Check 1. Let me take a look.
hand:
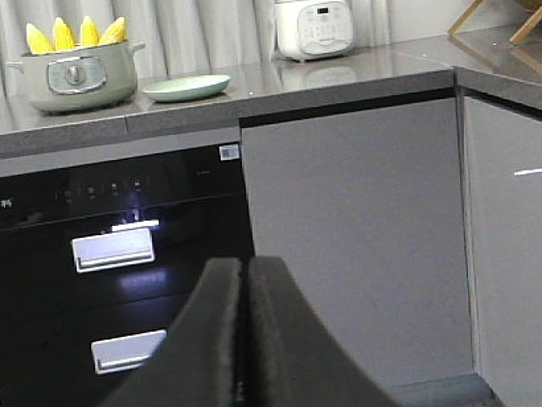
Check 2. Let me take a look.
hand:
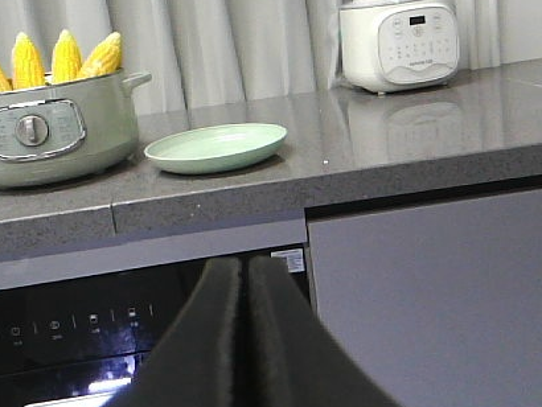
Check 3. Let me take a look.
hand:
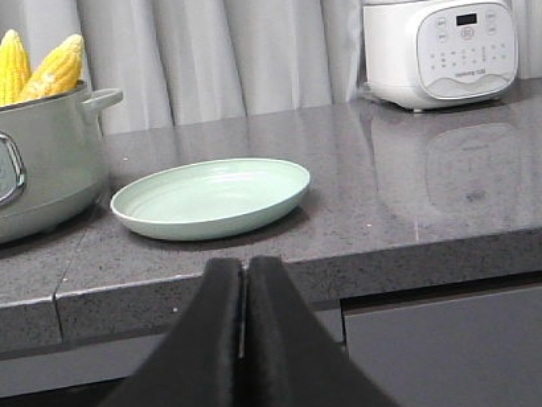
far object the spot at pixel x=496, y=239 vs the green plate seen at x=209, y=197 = green plate seen at x=209, y=197
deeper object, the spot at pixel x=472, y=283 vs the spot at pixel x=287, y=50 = spot at pixel x=287, y=50
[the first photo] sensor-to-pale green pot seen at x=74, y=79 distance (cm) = 134
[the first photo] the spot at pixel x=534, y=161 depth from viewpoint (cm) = 111
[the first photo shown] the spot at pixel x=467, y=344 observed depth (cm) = 157
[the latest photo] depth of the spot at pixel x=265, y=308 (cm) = 10
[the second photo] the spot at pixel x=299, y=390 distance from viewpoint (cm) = 8
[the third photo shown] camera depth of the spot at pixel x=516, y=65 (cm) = 95
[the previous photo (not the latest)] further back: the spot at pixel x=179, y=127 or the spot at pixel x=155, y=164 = spot at pixel x=179, y=127
